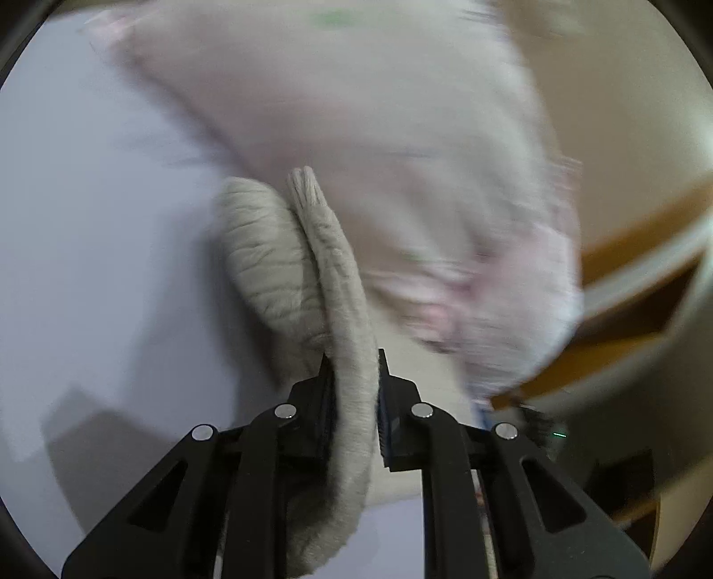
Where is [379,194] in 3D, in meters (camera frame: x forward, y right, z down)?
(0.226, 0.023, -0.083)

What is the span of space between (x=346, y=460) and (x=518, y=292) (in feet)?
1.43

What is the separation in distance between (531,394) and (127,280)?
1.98m

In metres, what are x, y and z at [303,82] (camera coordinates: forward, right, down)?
(0.153, -0.035, -0.148)

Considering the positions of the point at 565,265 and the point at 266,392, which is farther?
the point at 565,265

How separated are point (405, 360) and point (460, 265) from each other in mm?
144

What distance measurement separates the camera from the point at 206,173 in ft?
0.56

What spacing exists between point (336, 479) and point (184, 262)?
13.7 centimetres

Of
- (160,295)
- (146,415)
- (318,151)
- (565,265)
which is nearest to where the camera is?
(146,415)

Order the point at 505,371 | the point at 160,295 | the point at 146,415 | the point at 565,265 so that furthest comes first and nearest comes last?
the point at 505,371 → the point at 565,265 → the point at 160,295 → the point at 146,415

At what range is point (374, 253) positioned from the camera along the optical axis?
273mm

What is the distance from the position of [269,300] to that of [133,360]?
0.07 meters

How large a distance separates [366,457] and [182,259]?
140 millimetres

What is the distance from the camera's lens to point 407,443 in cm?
6.6

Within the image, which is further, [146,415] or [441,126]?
[441,126]

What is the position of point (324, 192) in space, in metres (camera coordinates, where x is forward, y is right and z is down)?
(0.214, -0.023, -0.080)

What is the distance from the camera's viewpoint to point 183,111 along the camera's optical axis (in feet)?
0.50

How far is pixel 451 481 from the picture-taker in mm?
46

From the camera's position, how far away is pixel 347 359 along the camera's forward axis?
93 millimetres

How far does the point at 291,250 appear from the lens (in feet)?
0.36

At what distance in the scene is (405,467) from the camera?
0.06 meters

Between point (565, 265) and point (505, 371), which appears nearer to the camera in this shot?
point (565, 265)

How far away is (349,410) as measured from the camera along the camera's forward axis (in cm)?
8.5
